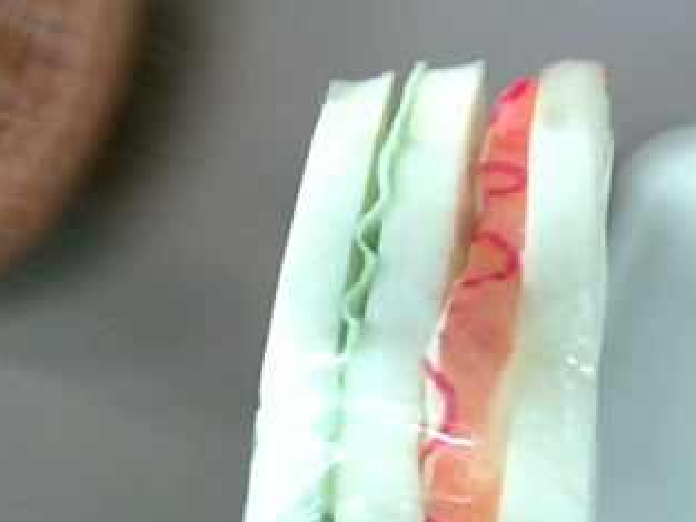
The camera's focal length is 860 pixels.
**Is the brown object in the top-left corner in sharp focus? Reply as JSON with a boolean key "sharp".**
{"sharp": false}

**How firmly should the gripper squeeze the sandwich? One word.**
Gently

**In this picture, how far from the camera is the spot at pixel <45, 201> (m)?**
0.293 meters

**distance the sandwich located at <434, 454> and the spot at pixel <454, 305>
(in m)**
0.020 meters

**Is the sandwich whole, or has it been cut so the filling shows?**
It has been cut, with the filling layers showing.

